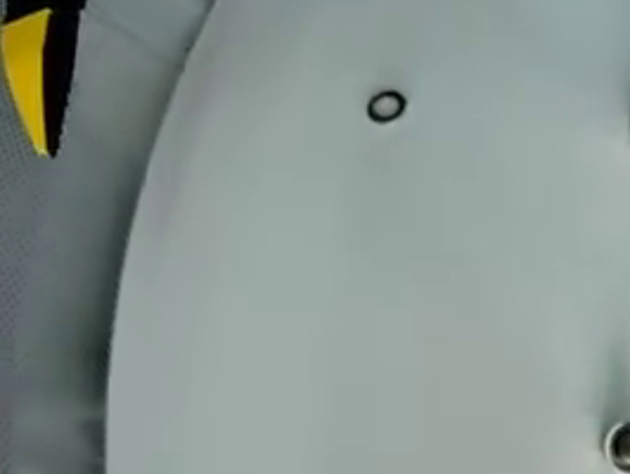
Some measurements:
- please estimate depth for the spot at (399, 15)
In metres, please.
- 0.260 m
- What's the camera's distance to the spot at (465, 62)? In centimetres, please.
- 23.3 cm
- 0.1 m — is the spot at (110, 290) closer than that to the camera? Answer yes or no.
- no
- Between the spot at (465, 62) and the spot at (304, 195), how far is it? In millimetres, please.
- 100 mm
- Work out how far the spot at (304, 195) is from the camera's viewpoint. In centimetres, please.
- 23.0 cm
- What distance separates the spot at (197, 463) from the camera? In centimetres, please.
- 20.2 cm
